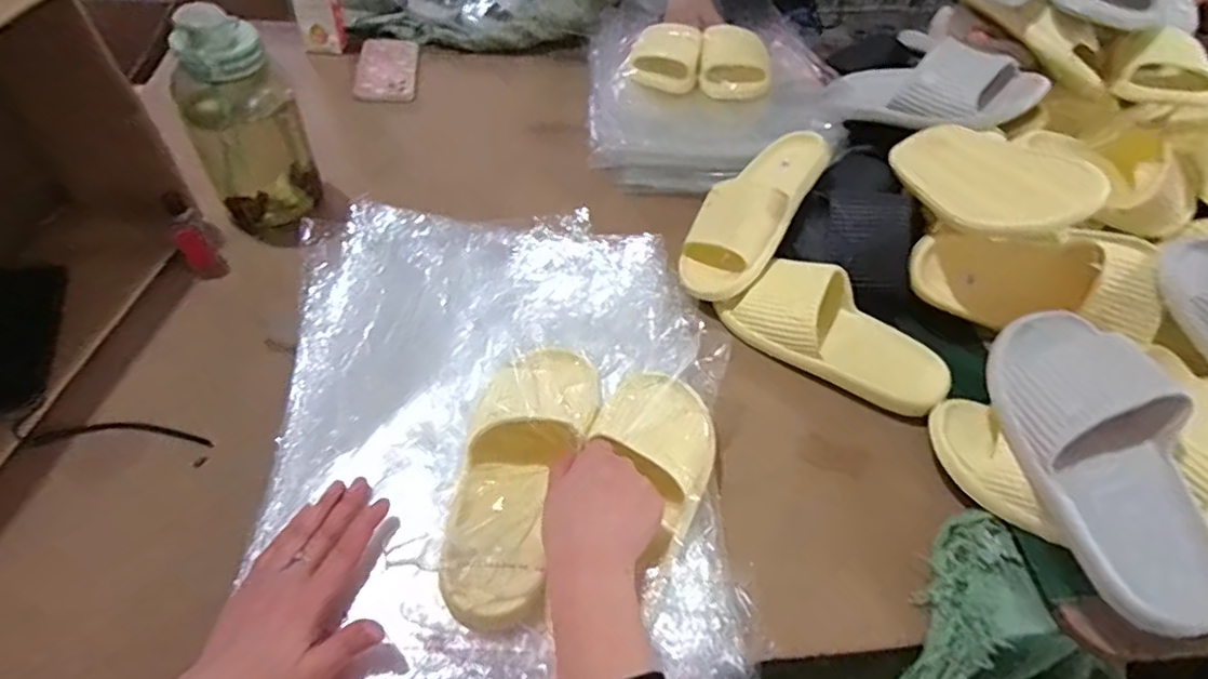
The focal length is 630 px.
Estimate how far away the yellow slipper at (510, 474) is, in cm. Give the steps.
Edge pixels: (554, 347), (471, 630)
Real size across the view: about 23.4 cm
Apparent size = sqrt((554 - 471)^2 + (630 - 347)^2) = 295 px
Depth = focal length * real size / apparent size = 630 * 23.4 / 295 = 50.0 cm
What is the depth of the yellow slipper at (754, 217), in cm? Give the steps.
Edge pixels: (802, 130), (698, 299)
Real size across the view: about 22.9 cm
Apparent size = sqrt((802 - 698)^2 + (299 - 130)^2) = 198 px
Depth = focal length * real size / apparent size = 630 * 22.9 / 198 = 72.9 cm
